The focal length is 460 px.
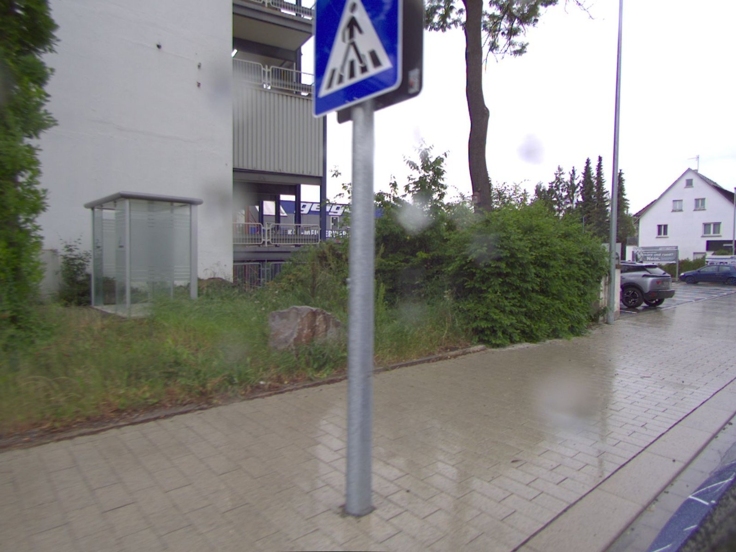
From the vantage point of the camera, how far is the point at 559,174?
2674 inches

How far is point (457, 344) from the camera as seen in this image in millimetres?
7743

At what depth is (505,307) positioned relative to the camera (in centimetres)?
825

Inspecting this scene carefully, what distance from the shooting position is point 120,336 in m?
6.37

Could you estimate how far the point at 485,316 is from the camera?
8.23 metres

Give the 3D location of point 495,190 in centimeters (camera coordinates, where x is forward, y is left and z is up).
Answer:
(1495, -406, 264)

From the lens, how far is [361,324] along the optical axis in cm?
658

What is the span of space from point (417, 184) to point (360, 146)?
7.20 m

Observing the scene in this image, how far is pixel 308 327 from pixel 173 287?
540 centimetres

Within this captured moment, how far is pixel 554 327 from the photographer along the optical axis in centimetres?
937

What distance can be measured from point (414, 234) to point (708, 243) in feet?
186

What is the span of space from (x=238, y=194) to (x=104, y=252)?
11869 millimetres

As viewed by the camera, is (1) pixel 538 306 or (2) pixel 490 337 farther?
(1) pixel 538 306

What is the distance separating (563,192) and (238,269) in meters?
53.2

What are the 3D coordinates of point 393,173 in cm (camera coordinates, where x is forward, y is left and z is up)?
(1047, -58, 226)

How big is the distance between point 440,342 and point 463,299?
62.4 inches

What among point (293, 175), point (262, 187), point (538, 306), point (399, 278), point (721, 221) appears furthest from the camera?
point (721, 221)

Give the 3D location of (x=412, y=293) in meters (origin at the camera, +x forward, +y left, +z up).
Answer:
(10.10, -0.97, -0.36)

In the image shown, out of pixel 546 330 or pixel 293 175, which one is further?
pixel 293 175

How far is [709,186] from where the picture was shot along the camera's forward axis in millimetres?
52856

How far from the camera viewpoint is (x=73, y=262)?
33.6 ft

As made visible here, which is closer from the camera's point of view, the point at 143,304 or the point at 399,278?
the point at 143,304

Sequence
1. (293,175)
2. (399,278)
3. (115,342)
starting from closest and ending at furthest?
(115,342)
(399,278)
(293,175)
